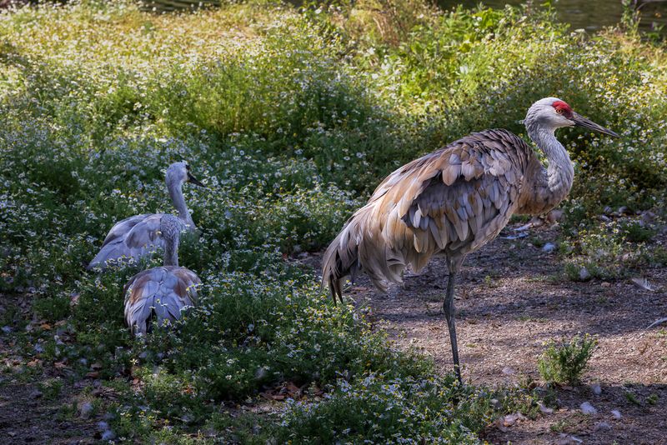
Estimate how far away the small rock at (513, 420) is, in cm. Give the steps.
Edge pixels: (502, 424), (522, 414)
True span ≈ 14.8 cm
Span in the image = √((522 - 502)² + (424 - 414)²) = 22 px
Focal length ≈ 1580 px
Distance from the camera = focal length × true span / span in the image = 1580 × 14.8 / 22 = 1062.9 cm
